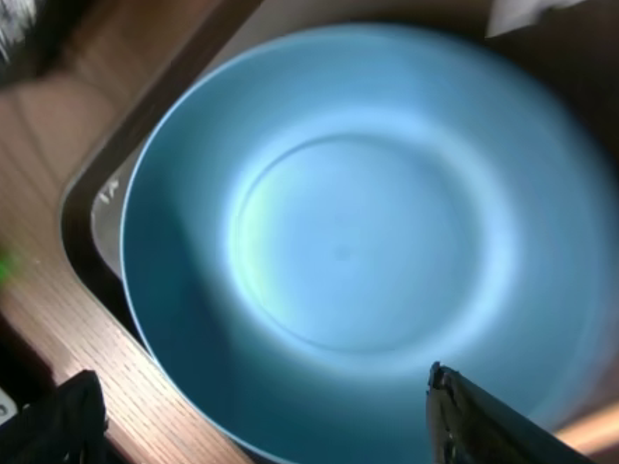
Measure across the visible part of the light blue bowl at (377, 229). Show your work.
Physical span ~ 22.6 cm
Opposite edges: (143, 334), (604, 161)
Span in the image = sqrt((604 - 143)**2 + (334 - 161)**2) = 492 px
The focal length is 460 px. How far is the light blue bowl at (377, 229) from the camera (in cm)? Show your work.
Depth = focal length * physical span / span in the image = 460 * 22.6 / 492 = 21.1 cm
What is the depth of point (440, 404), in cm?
8.4
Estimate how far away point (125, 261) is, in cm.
21.8
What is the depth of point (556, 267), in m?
0.178
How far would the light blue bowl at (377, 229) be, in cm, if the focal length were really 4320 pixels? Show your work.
Depth = focal length * physical span / span in the image = 4320 * 22.6 / 492 = 198.4 cm
